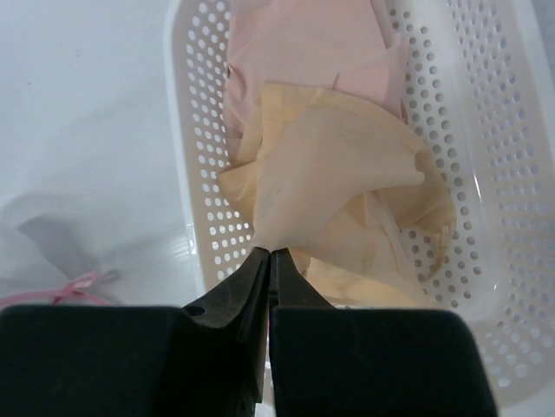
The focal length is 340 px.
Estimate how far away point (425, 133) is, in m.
0.282
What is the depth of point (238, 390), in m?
0.066
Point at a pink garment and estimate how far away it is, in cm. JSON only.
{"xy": [342, 45], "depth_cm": 25.7}
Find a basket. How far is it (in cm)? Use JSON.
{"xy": [480, 95], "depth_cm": 25.1}
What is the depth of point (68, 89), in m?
0.405
